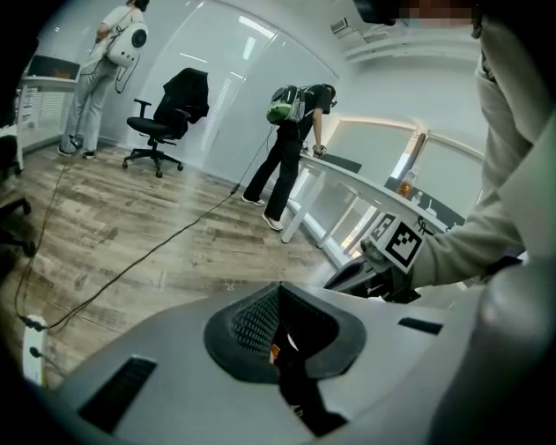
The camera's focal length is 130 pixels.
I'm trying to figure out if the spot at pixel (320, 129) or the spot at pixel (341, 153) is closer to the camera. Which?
The spot at pixel (320, 129)

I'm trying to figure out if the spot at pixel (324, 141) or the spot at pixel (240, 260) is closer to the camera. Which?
The spot at pixel (240, 260)

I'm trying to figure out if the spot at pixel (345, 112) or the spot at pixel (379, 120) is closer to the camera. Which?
The spot at pixel (379, 120)

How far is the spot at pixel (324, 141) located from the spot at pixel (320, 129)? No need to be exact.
Around 1.1 m

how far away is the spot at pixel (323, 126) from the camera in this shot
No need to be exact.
Around 1.8 m

